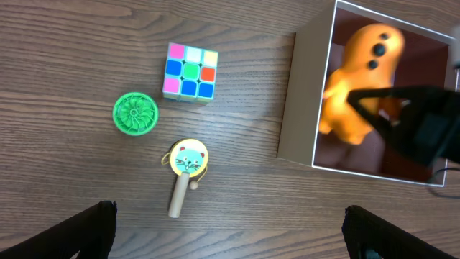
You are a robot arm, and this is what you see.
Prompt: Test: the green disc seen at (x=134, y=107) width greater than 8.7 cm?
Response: No

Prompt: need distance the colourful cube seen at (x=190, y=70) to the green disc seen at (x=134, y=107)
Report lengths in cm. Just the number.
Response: 8.1

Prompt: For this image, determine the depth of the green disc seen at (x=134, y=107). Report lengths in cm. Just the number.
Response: 27.5

